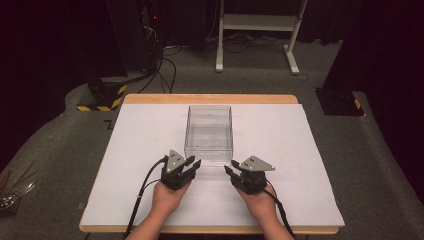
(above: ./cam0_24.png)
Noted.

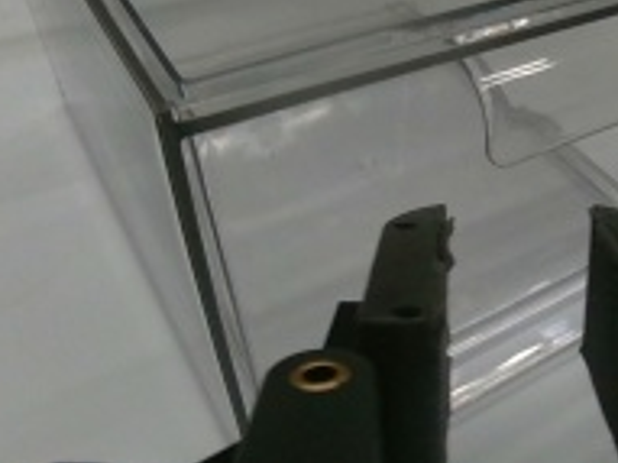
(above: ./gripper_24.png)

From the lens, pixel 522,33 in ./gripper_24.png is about 4.1 inches away.
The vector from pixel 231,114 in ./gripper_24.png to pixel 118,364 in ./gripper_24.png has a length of 5.1 inches.
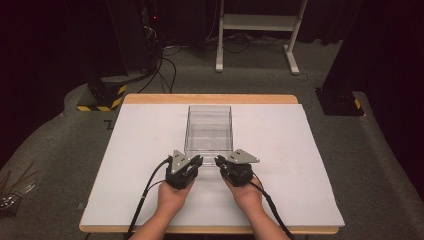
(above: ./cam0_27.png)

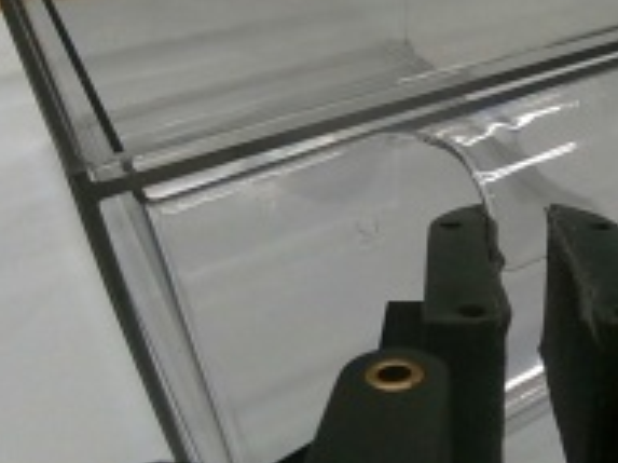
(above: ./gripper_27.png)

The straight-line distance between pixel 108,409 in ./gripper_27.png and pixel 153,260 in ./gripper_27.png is 4.7 inches.
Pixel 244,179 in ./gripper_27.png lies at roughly 3.5 inches from the camera.
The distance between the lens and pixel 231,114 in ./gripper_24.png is 3.5 inches.
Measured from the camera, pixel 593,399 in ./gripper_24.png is 7.1 inches away.
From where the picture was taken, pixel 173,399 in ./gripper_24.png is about 7.6 inches away.
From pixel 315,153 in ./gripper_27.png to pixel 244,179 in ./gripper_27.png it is 0.4 inches.
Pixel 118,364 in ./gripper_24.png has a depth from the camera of 7.9 inches.
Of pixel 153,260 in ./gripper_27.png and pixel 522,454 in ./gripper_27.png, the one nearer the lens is pixel 153,260 in ./gripper_27.png.
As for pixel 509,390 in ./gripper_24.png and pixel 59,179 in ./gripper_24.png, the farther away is pixel 59,179 in ./gripper_24.png.
